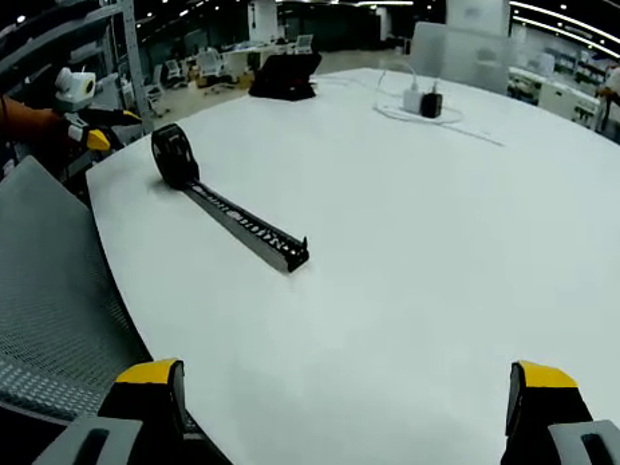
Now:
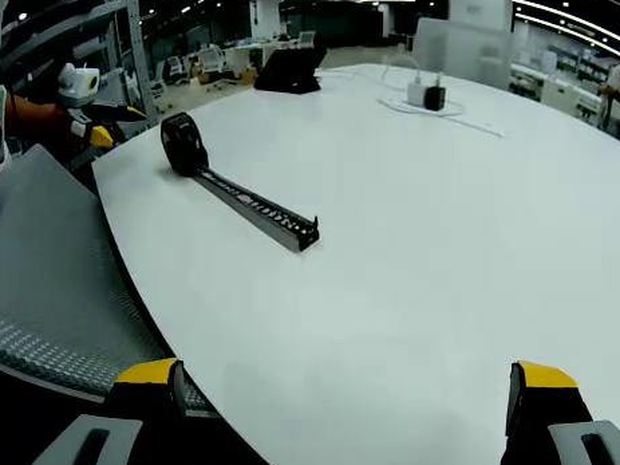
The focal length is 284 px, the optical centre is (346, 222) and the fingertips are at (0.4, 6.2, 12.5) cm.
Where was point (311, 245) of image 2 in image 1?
[300, 266]
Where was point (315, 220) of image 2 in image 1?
[304, 240]
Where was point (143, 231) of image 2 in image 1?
[135, 247]
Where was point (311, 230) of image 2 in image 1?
[300, 250]
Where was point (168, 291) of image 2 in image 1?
[157, 312]
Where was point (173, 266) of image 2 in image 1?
[162, 285]
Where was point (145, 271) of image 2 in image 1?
[135, 291]
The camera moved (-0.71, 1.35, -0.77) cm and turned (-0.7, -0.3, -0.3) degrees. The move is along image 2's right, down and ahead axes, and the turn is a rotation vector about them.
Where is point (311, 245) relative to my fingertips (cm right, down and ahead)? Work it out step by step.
Match in image 1: (300, 266)
Lens distortion: small
Corrected for the turn = (300, 266) rotated by (0.7, 0.3, 0.3) degrees = (301, 262)
Parallax in y = 262 - 245 = 17 px
Pixels from centre = 262 - 222 = 40 px
Depth = (focal length × move down - pixels from centre × move ahead) / parallax = (284 × 1.35 - 40 × (-0.77)) / 17 = (383.4 - (-30.8)) / 17 = 414.2 / 17 = 24.4 cm
Right of the camera = (x - centre x) × depth / focal length = (311 - 346) × 24.4 / 284 = -3.0 cm
Down from the camera = (y - centre y) × depth / focal length = (245 - 222) × 24.4 / 284 = 2.0 cm
Offset = (right, down, depth) - fingertips = (-3.0, 2.0, 24.4) - (0.4, 6.2, 12.5) = (-3.4, -4.2, 11.9) cm
Would closing now pinch that exact spot? no
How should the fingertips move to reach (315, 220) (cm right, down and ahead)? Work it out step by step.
Match in image 1: (304, 240)
Lens distortion: small
Corrected for the turn = (304, 240) rotated by (0.7, 0.3, 0.3) degrees = (305, 236)
Parallax in y = 236 - 220 = 16 px
Pixels from centre = 236 - 222 = 14 px
Depth = (focal length × move down - pixels from centre × move ahead) / parallax = (284 × 1.35 - 14 × (-0.77)) / 16 = (383.4 - (-10.78)) / 16 = 394.18 / 16 = 24.6 cm
Right of the camera = (x - centre x) × depth / focal length = (315 - 346) × 24.6 / 284 = -2.7 cm
Down from the camera = (y - centre y) × depth / focal length = (220 - 222) × 24.6 / 284 = -0.2 cm
Offset = (right, down, depth) - fingertips = (-2.7, -0.2, 24.6) - (0.4, 6.2, 12.5) = (-3.1, -6.4, 12.1) cm
Would closing now pinch that exact spot? no
